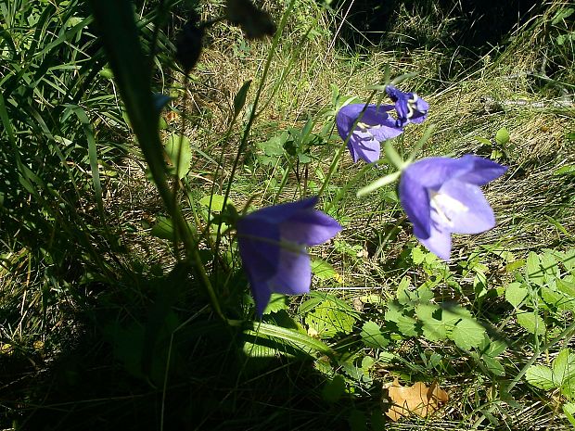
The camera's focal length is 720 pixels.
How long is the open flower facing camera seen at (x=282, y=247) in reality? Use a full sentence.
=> The longest visible dimension of the open flower facing camera seen at (x=282, y=247) is 42 millimeters.
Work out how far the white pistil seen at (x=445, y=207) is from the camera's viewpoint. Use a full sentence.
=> The distance between the camera and the white pistil seen at (x=445, y=207) comes out to 255 millimeters.
